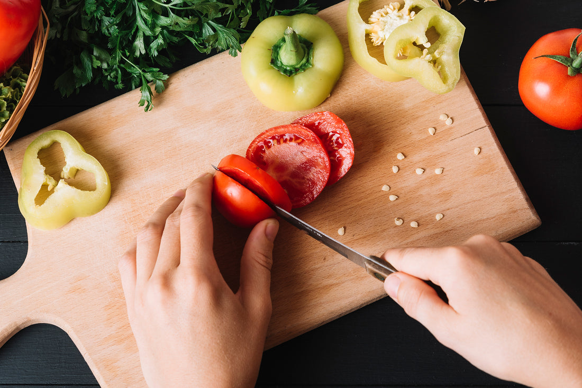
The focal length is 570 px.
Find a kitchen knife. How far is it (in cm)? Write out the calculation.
Location: (331, 242)
Opposite edges: (212, 165), (389, 273)
Size in the image = sqrt((389 - 212)**2 + (273 - 165)**2) = 207 px
True size ~ 15.8 cm
Depth = focal length * true size / size in the image = 570 * 15.8 / 207 = 43.5 cm
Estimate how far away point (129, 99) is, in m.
0.49
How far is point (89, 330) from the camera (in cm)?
46.4
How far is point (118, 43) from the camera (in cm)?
47.4
